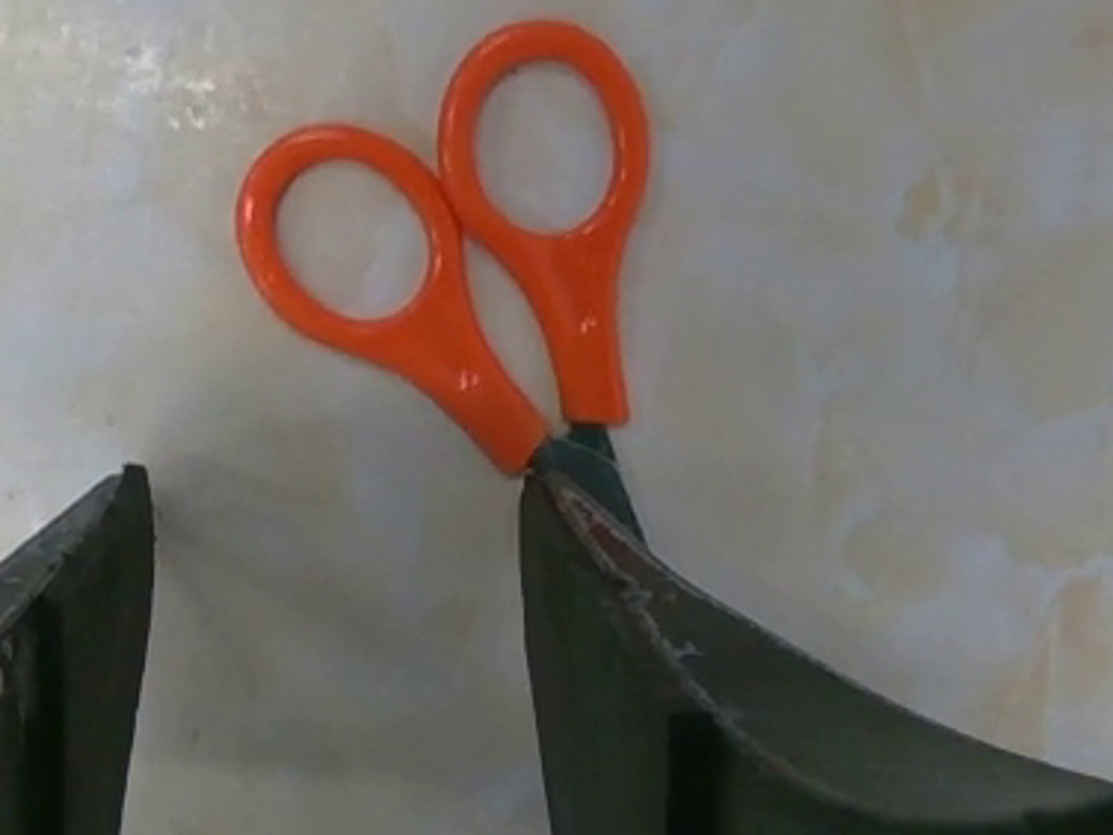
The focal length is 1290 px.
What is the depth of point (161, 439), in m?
0.154
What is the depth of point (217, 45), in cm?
14.7
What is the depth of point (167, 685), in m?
0.158
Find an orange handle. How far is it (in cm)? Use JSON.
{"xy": [563, 265], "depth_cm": 14.9}
